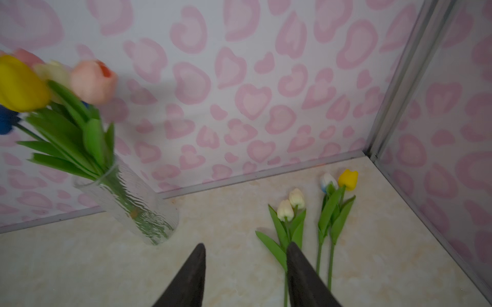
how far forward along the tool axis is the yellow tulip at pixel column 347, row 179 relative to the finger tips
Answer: 24.3 cm
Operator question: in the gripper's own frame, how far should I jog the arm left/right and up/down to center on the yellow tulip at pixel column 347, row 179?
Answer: 22.5 cm to the right, 12.4 cm down
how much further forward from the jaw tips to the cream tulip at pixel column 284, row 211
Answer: 19.8 cm
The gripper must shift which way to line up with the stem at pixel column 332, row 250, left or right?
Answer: right
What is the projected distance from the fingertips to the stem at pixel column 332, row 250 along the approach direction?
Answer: 14.1 cm
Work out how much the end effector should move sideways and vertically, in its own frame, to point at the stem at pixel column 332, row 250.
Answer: 16.1 cm to the right, 19.7 cm down
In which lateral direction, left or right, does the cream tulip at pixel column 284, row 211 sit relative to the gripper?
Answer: right
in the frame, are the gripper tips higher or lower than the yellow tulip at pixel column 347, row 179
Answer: lower
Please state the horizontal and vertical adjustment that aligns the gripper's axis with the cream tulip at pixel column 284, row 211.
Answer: 8.3 cm to the right, 16.5 cm down
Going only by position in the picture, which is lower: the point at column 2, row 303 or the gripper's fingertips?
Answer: the point at column 2, row 303
